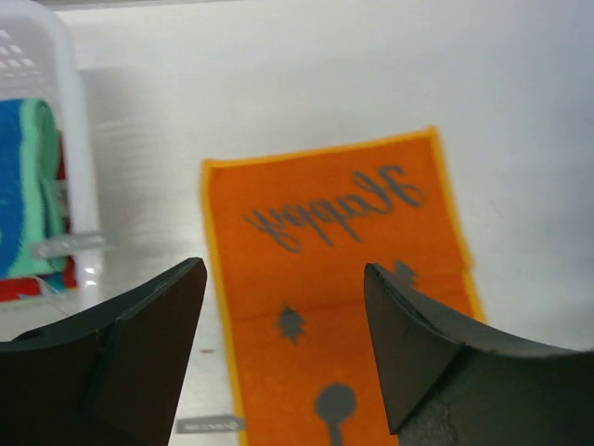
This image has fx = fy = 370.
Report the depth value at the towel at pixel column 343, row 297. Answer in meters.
It's about 0.352 meters away.
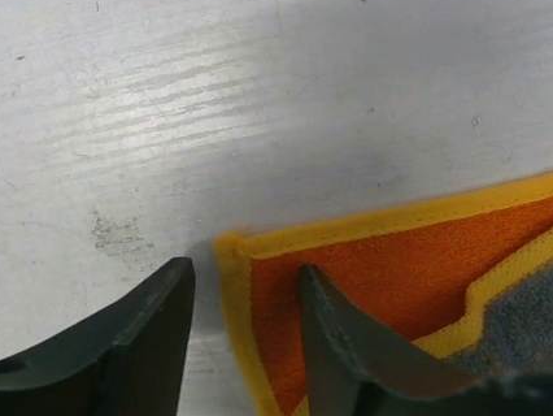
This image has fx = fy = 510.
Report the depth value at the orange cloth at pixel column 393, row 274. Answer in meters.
It's about 0.148 meters away.
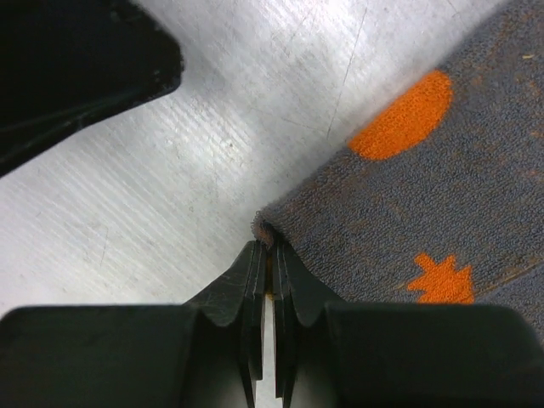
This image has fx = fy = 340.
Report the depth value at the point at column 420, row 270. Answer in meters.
It's about 0.147 meters away.
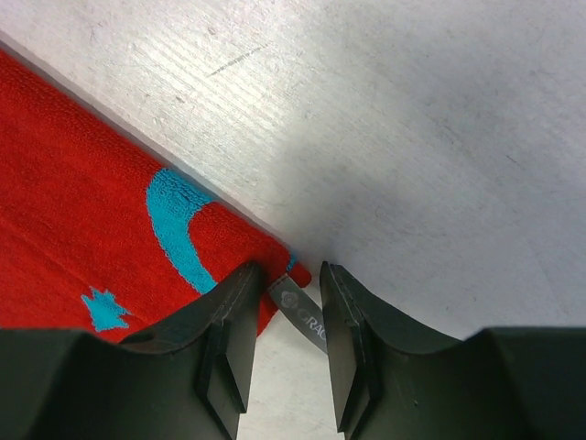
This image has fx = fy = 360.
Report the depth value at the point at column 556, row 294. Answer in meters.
It's about 0.134 meters away.
